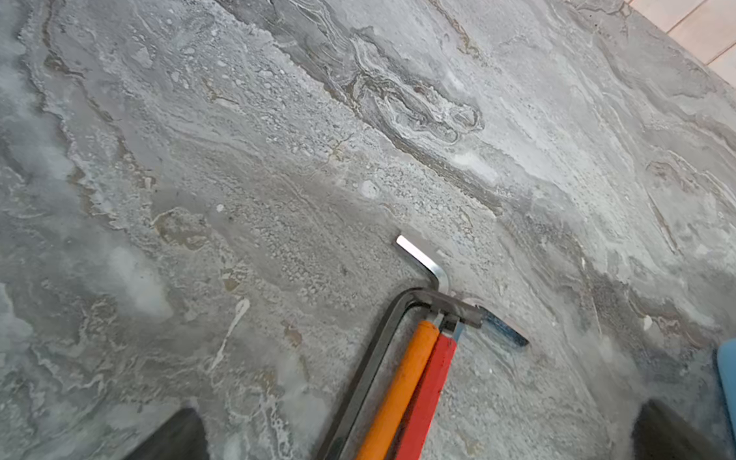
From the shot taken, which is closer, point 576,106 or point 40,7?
point 40,7

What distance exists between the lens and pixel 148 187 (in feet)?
0.674

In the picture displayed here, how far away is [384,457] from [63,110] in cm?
19.7

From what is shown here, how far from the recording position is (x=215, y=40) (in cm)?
24.2

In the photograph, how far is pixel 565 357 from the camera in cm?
26.0

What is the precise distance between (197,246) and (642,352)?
280 millimetres

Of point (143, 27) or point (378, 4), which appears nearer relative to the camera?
point (143, 27)

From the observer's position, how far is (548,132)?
32.6cm

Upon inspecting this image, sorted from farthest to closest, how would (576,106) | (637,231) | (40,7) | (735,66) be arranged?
(735,66) → (576,106) → (637,231) → (40,7)

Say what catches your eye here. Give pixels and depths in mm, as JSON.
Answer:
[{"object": "hex keys", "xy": [400, 385], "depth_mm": 208}]

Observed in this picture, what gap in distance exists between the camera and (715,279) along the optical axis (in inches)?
13.61

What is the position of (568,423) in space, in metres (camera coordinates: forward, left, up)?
(0.246, -0.113, -0.100)

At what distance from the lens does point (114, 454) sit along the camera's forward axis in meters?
0.174

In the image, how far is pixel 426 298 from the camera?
22.5 cm

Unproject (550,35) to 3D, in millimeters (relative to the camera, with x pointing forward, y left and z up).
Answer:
(375, -171, 169)

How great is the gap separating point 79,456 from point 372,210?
147 millimetres

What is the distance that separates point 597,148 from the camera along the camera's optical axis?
0.344 m

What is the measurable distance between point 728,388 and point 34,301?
1.299ft
